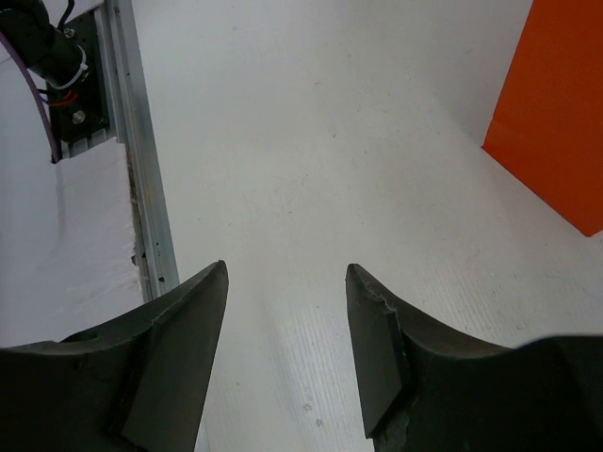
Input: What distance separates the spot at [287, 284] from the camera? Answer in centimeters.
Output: ~34.8 centimeters
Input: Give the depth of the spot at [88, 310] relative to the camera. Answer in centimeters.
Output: ~40.5 centimeters
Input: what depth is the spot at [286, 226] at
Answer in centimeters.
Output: ~36.3 centimeters
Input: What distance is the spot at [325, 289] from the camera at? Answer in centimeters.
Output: ~33.7 centimeters
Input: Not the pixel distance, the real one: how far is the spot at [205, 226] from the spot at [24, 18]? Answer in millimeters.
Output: ~303 millimeters
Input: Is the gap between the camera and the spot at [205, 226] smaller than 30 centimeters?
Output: no
